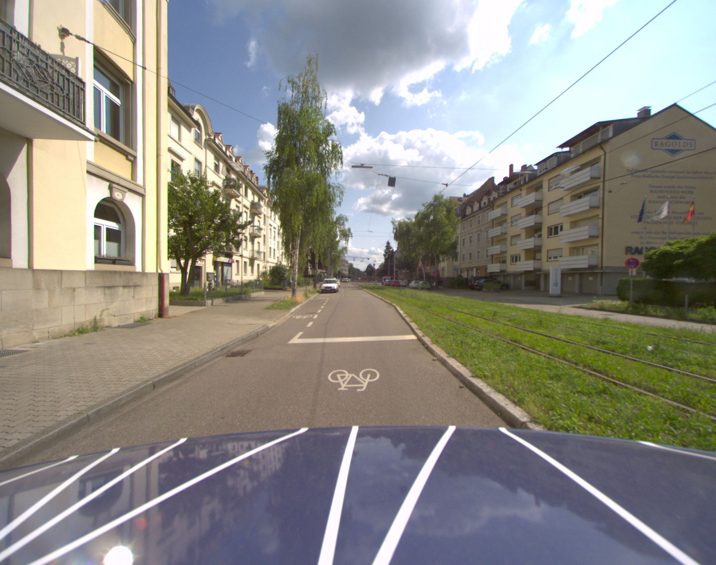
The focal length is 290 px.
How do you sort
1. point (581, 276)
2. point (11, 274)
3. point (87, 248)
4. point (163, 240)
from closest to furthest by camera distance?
point (11, 274), point (87, 248), point (163, 240), point (581, 276)

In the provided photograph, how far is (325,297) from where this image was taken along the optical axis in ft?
80.7

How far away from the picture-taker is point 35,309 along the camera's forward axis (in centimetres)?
579

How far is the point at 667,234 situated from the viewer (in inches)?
1070

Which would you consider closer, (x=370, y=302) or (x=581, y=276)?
(x=370, y=302)

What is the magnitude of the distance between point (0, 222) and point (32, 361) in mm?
2738

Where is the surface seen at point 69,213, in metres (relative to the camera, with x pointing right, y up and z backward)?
(-6.69, 1.60, -6.59)

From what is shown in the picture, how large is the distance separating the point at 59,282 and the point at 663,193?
1643 inches

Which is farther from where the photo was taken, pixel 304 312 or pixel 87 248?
pixel 304 312

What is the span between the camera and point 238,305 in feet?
50.0

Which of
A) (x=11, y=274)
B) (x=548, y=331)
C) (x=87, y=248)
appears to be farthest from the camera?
(x=548, y=331)

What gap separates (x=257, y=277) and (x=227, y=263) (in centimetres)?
1121

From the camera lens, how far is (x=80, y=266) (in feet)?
22.5

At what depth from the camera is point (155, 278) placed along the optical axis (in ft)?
31.3

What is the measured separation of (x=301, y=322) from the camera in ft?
36.3

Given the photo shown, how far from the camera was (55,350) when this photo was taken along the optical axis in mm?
5860

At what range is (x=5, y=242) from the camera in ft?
17.8

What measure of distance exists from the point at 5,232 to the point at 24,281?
97cm

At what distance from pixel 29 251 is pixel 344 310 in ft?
35.7

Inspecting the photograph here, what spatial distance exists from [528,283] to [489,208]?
53.0 ft

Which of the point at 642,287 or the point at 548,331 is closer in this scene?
the point at 548,331

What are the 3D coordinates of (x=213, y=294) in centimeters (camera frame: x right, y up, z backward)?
(-891, -78, -1758)

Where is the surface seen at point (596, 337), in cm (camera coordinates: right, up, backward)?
(642, -149, -775)
